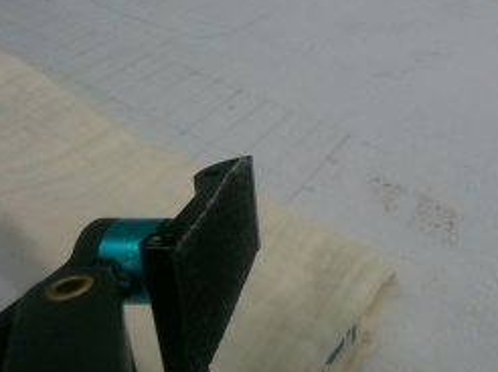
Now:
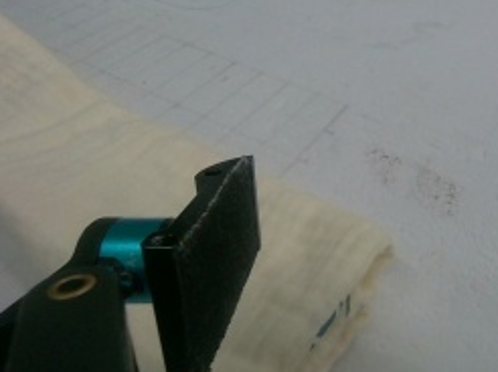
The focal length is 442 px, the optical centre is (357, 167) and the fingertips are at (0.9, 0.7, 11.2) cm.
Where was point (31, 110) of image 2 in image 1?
[47, 135]
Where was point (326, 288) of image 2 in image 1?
[334, 316]
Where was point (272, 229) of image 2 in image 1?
[281, 258]
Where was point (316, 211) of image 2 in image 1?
[323, 239]
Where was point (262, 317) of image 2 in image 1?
[273, 344]
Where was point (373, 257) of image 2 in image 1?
[378, 286]
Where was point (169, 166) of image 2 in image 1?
[180, 195]
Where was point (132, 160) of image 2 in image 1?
[145, 188]
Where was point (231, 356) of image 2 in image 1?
out of view
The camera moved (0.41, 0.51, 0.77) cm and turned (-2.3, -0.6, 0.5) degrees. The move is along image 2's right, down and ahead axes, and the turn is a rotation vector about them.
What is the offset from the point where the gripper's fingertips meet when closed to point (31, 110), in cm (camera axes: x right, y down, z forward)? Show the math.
Same point in image 1: (47, 135)
Lens distortion: small
Corrected for the turn = (47, 135) rotated by (2.3, 0.6, -0.5) degrees = (52, 120)
Disparity in x = 52 − 31 = 21 px
Pixels from centre = 52 − 357 = -305 px
Depth = (focal length × move right − pixels from centre × move ahead) ÷ disparity = (442 × 0.41 − (-305) × 0.77) ÷ 21 = (181.22 − (-234.85)) ÷ 21 = 416.07 ÷ 21 = 19.8 cm
Right of the camera ≈ -14.8 cm
Down from the camera ≈ -2.6 cm
From the fingertips = (right, down, depth) − fingertips = (-14.8, -2.6, 19.8) − (0.9, 0.7, 11.2) = (-15.7, -3.3, 8.6) cm
Between the fingers? no
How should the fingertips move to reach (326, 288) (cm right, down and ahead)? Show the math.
Same point in image 1: (334, 316)
Lens distortion: small
Corrected for the turn = (334, 316) rotated by (2.3, 0.6, -0.5) degrees = (340, 297)
Disparity in x = 340 − 326 = 14 px
Pixels from centre = 340 − 357 = -17 px
Depth = (focal length × move right − pixels from centre × move ahead) ÷ disparity = (442 × 0.41 − (-17) × 0.77) ÷ 14 = (181.22 − (-13.09)) ÷ 14 = 194.31 ÷ 14 = 13.9 cm
Right of the camera = (x − centre x) × depth ÷ focal length = (326 − 357) × 13.9 ÷ 442 = -1.0 cm
Down from the camera = (y − centre y) × depth ÷ focal length = (288 − 167) × 13.9 ÷ 442 = 3.8 cm
From the fingertips = (right, down, depth) − fingertips = (-1.0, 3.8, 13.9) − (0.9, 0.7, 11.2) = (-1.9, 3.1, 2.7) cm
Between the fingers? no
